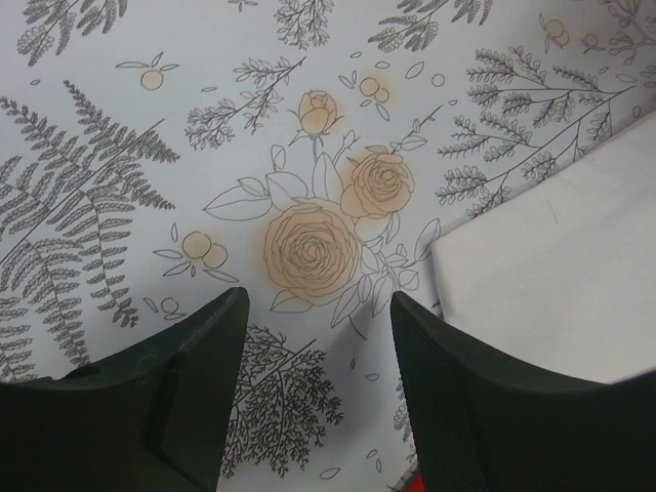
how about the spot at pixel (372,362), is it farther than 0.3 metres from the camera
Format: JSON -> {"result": false}
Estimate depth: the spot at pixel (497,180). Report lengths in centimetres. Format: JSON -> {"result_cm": 17.8}
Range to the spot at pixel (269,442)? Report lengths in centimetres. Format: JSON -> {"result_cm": 15.1}
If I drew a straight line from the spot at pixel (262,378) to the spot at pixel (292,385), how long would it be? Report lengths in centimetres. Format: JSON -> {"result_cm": 1.2}
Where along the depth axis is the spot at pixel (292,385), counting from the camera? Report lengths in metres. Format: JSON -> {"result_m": 0.154}
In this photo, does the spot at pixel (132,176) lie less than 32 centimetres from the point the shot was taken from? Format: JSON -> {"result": true}
